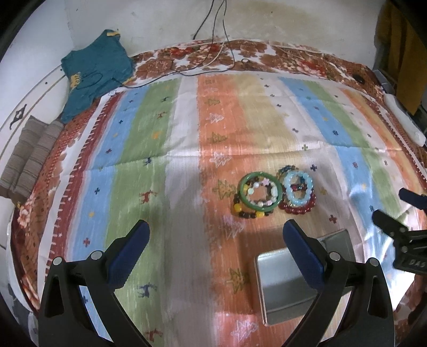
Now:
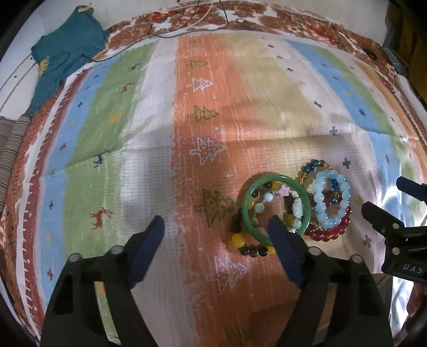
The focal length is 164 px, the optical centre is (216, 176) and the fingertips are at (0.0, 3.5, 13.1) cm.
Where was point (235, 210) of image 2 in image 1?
[236, 192]
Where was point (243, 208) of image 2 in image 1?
[241, 191]
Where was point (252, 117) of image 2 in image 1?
[249, 140]
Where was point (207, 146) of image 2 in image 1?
[220, 157]
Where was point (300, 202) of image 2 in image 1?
[275, 188]
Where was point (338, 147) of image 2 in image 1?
[307, 157]
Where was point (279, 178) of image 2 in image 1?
[263, 174]
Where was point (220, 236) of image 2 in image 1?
[227, 205]
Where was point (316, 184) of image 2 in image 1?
[287, 178]
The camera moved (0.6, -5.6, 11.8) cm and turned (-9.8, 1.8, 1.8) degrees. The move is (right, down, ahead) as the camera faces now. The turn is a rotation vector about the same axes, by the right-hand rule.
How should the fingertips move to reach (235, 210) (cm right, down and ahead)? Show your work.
Same point in image 1: (236, 192)
Lens distortion: small
Corrected for the turn = (236, 192) rotated by (9.8, -1.8, -1.8) degrees = (231, 163)
Parallax in y = 163 − 210 = -47 px
Pixels from centre = 163 − 176 = -13 px
Depth = (focal length × move down − pixels from centre × move ahead) / parallax = (164 × (-5.6) − (-13) × 11.8) / (-47) = (-918.4 − (-153.4)) / (-47) = -765 / (-47) = 16.3 cm
Right of the camera = (x − centre x) × depth / focal length = (235 − 216) × 16.3 / 164 = 1.9 cm
Down from the camera = (y − centre y) × depth / focal length = (210 − 176) × 16.3 / 164 = 3.4 cm
Offset = (right, down, depth) − fingertips = (1.9, 3.4, 16.3) − (0.0, 3.5, 13.1) = (1.9, -0.1, 3.2) cm
Would closing now pinch that exact spot? no
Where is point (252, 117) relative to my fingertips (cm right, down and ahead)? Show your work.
Same point in image 1: (249, 140)
Lens distortion: small
Corrected for the turn = (249, 140) rotated by (9.8, -1.8, -1.8) degrees = (244, 108)
Parallax in y = 108 − 117 = -9 px, too small to triangulate
Depth by eye ≈ 20.7 cm
Right of the camera ≈ 4.8 cm
Down from the camera ≈ -7.8 cm
Offset = (right, down, depth) − fingertips = (4.8, -7.8, 20.7) − (0.0, 3.5, 13.1) = (4.8, -11.3, 7.6) cm
Would closing now pinch that exact spot? no
